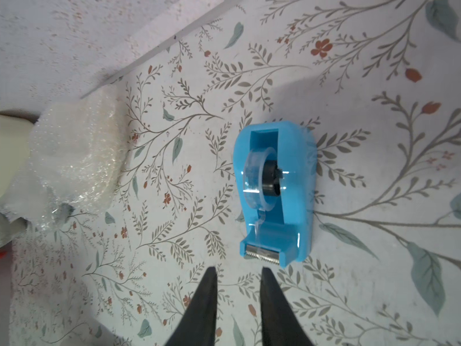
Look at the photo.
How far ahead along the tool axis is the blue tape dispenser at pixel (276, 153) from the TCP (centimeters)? Counting only the direction the gripper points, the blue tape dispenser at pixel (276, 153) is ahead of the jaw tips by 6.6cm.
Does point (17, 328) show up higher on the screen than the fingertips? No.
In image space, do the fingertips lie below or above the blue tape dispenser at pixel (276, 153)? In the image, the fingertips are below the blue tape dispenser at pixel (276, 153).
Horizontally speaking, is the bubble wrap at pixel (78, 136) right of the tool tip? No.
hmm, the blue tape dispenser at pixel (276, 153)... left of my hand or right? Horizontally, the blue tape dispenser at pixel (276, 153) is offset from the gripper to the right.
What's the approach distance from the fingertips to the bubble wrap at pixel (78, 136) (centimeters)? Along the gripper's pointing direction, the bubble wrap at pixel (78, 136) lies ahead of the fingertips by 18.8cm.
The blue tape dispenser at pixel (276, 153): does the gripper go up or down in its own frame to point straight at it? In the tool frame, pointing straight at the blue tape dispenser at pixel (276, 153) requires the gripper to move up.
